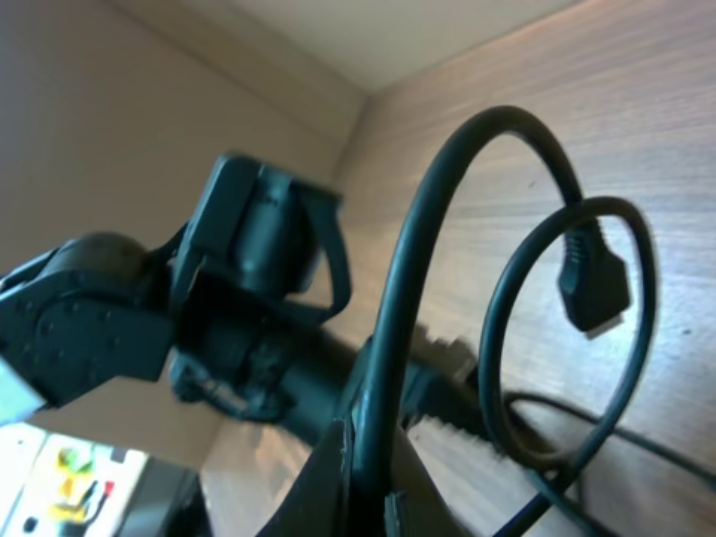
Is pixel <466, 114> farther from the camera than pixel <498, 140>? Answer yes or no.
yes
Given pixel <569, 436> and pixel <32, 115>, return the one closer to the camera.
pixel <569, 436>
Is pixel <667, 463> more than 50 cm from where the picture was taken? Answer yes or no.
no
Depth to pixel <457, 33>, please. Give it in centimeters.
64.1
